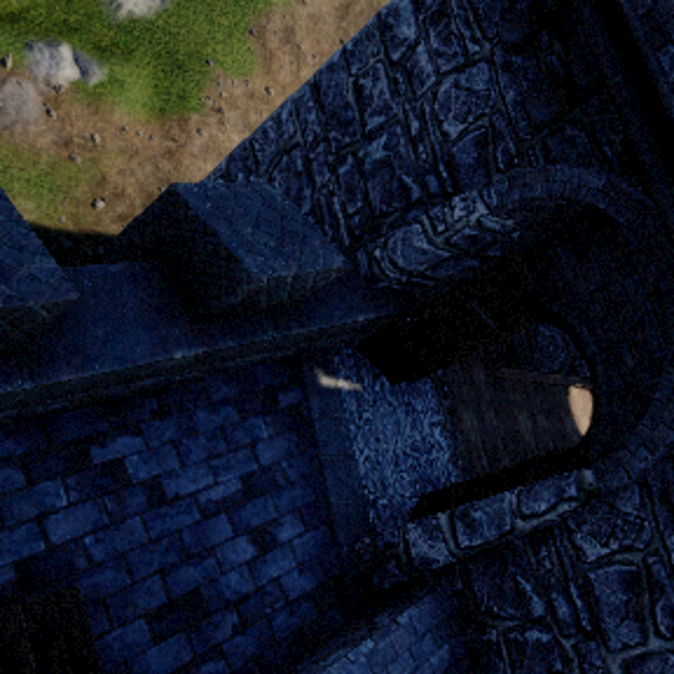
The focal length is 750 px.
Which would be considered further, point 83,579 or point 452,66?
point 452,66

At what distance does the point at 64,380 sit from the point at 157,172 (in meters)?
18.0

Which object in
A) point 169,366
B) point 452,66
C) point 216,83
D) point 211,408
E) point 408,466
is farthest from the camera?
point 216,83

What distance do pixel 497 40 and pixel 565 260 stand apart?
8.37ft

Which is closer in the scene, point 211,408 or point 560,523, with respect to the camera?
point 560,523

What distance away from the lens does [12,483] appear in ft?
20.4

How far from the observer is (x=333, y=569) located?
27.2ft

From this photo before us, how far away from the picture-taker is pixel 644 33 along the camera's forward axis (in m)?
6.51

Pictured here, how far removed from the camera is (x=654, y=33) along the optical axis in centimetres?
649

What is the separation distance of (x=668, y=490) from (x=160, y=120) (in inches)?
831

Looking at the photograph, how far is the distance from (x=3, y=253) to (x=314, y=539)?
4.79 metres

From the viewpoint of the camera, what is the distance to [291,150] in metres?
10.6

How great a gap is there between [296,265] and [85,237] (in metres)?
15.1

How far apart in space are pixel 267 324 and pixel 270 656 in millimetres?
3270

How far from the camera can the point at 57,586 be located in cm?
614

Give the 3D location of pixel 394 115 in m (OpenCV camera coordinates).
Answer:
(0.69, -2.72, 9.22)

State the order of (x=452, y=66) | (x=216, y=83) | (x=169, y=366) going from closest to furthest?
1. (x=169, y=366)
2. (x=452, y=66)
3. (x=216, y=83)

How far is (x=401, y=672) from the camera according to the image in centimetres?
701

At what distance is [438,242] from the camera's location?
8.43 metres

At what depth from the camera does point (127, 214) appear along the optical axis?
21.4 m

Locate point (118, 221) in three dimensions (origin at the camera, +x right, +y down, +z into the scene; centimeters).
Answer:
(-624, -329, 2106)

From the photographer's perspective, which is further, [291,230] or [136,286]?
[291,230]

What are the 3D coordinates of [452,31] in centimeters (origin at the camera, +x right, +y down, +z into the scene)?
(132, -353, 870)
